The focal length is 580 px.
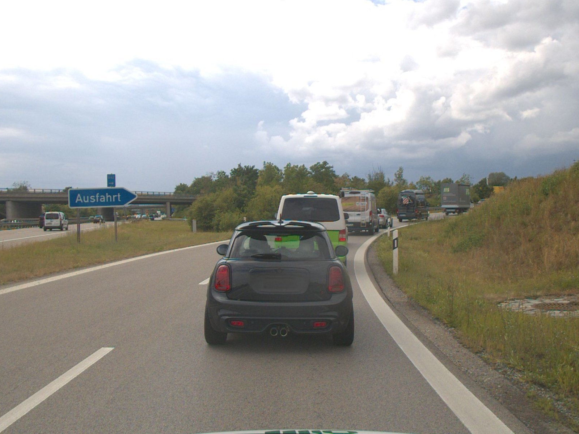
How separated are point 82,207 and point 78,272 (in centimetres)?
1660

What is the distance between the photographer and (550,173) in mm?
24982

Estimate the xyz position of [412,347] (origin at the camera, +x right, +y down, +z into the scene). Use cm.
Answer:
(142, 143, 676)

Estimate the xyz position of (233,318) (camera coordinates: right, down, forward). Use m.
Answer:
(-0.60, 1.05, 6.36)

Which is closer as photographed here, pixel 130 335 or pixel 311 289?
pixel 311 289

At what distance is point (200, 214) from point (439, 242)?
130ft

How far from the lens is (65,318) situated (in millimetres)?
8578

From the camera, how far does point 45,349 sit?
21.5 ft

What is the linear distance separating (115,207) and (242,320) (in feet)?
83.0

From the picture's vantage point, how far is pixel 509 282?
40.8ft

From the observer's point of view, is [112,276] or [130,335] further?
[112,276]

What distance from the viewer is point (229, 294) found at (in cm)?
647

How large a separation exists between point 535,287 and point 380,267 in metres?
5.89

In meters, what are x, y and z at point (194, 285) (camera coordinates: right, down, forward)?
(-2.00, 1.37, 12.20)

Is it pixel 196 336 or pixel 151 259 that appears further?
pixel 151 259

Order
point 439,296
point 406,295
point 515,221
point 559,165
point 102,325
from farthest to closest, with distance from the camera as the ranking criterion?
point 559,165 → point 515,221 → point 406,295 → point 439,296 → point 102,325

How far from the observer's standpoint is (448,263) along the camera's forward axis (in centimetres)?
1951

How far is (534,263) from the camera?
14.3 m

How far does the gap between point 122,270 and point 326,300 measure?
9848 mm

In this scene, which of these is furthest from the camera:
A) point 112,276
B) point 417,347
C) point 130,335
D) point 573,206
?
point 573,206

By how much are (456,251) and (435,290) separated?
476 inches

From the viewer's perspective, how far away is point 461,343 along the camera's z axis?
725cm

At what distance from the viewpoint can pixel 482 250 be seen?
2012 cm
